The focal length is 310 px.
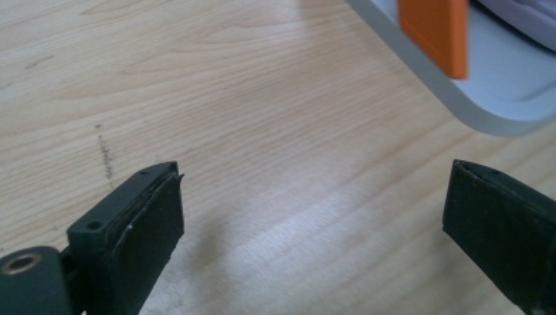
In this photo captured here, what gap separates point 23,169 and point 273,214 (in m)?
0.107

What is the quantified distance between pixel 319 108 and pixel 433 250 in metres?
0.072

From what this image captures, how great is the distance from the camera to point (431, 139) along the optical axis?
129mm

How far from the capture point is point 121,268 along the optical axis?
62mm

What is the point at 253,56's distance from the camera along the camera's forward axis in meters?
0.154

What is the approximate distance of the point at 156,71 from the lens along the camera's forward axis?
0.496 ft

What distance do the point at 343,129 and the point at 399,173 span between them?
0.095ft

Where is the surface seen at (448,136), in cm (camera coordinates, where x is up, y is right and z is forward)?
(0.9, 7.2, 12.9)

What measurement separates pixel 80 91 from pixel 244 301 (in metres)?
0.124

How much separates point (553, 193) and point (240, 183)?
0.121m

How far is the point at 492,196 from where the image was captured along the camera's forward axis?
0.242ft

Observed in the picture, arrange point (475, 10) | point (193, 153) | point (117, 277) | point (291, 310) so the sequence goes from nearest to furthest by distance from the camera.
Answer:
point (117, 277)
point (291, 310)
point (193, 153)
point (475, 10)

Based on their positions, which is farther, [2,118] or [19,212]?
[2,118]

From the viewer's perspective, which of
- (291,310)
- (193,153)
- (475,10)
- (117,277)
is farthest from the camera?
(475,10)

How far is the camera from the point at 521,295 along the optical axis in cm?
6.8

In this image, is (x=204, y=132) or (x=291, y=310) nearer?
(x=291, y=310)

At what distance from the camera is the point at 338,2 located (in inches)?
6.69

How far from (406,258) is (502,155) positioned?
0.203 feet

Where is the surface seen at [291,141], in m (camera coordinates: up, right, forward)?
(0.007, 0.006, 0.131)

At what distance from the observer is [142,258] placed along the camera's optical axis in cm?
7.0

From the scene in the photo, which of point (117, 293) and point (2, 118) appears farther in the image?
point (2, 118)

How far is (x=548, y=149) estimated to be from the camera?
0.125 m

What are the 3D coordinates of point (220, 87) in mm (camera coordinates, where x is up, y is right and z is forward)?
(33, -27, 146)
